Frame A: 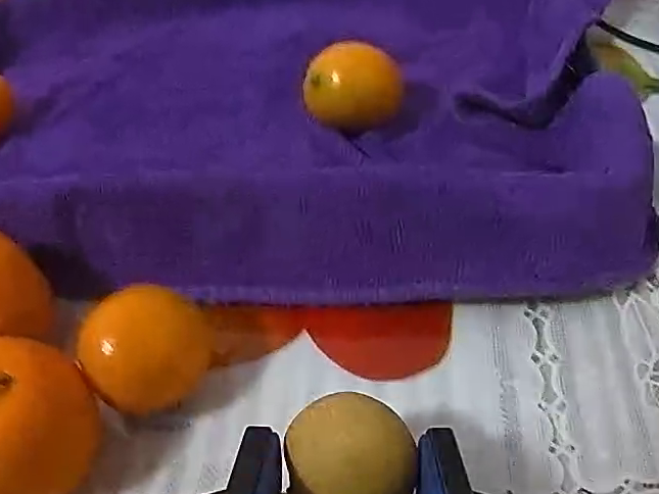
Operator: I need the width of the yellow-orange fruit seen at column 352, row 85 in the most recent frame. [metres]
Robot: 0.035 metres
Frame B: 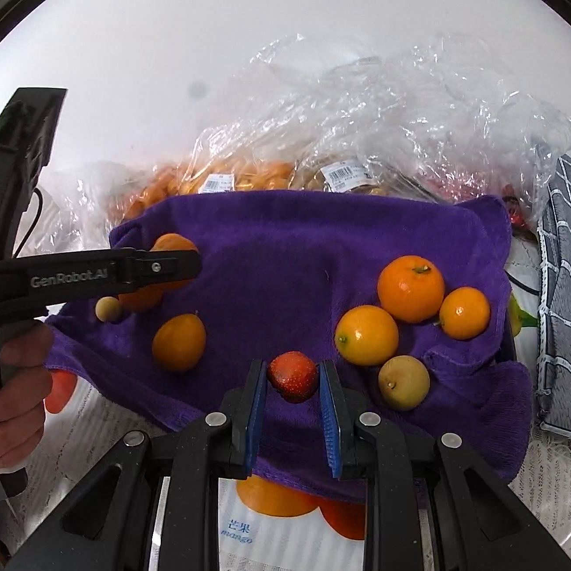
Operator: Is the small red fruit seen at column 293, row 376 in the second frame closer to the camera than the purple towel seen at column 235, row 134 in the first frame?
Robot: Yes
